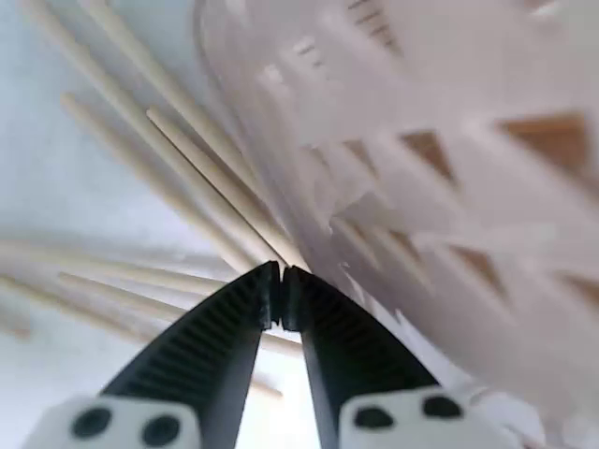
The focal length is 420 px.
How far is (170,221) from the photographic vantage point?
0.155m

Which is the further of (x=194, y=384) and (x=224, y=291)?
(x=224, y=291)

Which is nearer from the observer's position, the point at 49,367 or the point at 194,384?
the point at 194,384

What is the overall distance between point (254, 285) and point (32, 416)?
0.132m

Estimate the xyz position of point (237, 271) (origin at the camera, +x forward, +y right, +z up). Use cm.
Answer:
(16.5, -2.2, -2.1)

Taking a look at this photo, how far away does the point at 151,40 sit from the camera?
5.47 inches

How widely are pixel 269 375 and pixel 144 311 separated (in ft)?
0.189

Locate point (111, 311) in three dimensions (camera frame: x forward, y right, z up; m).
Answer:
(0.167, -0.071, -0.037)

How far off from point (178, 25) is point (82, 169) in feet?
0.192

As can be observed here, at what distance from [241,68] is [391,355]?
0.103 meters

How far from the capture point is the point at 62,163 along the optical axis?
0.481 ft

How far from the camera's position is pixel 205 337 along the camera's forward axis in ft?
0.330

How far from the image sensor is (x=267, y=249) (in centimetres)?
16.4

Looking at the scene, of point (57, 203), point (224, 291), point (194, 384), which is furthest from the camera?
point (57, 203)

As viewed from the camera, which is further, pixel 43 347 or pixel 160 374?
pixel 43 347

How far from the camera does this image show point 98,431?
7.3cm

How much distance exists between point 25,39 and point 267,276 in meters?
0.109

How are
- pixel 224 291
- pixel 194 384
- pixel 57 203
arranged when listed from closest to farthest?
pixel 194 384
pixel 224 291
pixel 57 203

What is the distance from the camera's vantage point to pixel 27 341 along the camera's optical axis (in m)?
0.169

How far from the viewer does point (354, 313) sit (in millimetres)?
110

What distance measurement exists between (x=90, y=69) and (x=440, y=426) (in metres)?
0.141

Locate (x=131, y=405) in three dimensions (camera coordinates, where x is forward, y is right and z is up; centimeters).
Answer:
(7.9, -3.0, -3.5)

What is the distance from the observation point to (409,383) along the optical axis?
0.288 feet
